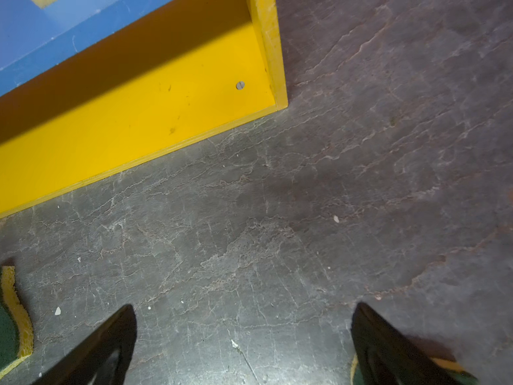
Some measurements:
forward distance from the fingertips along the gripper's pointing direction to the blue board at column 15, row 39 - 9.5 centimetres
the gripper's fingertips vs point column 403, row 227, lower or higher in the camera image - Lower
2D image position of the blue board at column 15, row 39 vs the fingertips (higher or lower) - Higher
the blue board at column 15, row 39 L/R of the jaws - Left
